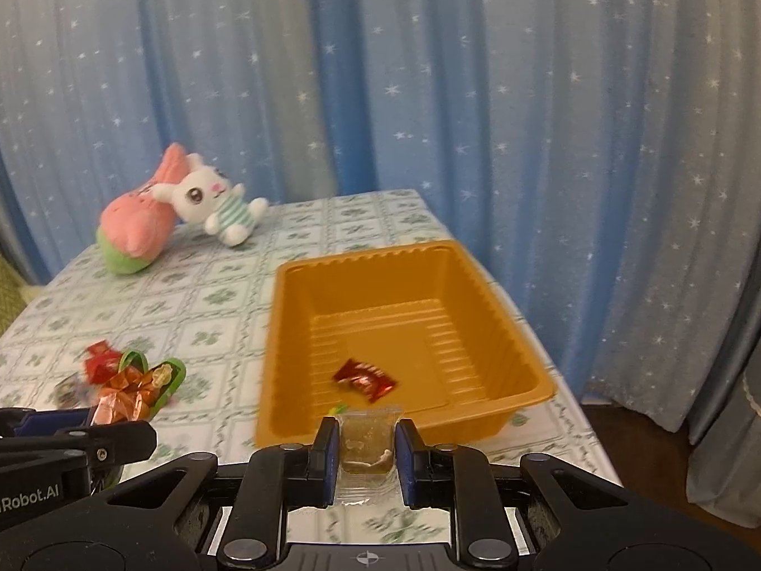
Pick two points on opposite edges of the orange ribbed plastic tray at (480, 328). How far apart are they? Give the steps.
Real size ≈ 22.0 cm
Opposite edges: (266, 345), (530, 340)
Apparent size = √((530 − 266)² + (345 − 340)²) = 264 px
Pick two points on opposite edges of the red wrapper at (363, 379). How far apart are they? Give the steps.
Real size ≈ 5.1 cm
Opposite edges: (341, 366), (388, 393)
Apparent size = √((388 − 341)² + (393 − 366)²) = 54 px
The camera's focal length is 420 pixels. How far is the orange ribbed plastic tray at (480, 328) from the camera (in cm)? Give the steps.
Distance from the camera = focal length × real size / apparent size = 420 × 22.0 / 264 = 35.0 cm
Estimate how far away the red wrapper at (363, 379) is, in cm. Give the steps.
Distance from the camera = focal length × real size / apparent size = 420 × 5.1 / 54 = 39.7 cm
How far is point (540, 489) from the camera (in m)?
0.074
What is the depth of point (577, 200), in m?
0.788
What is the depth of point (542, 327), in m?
1.021
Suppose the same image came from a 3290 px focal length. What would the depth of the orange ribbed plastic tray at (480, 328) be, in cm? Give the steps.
Distance from the camera = focal length × real size / apparent size = 3290 × 22.0 / 264 = 274.2 cm
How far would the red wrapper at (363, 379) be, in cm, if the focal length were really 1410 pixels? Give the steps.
Distance from the camera = focal length × real size / apparent size = 1410 × 5.1 / 54 = 133.2 cm
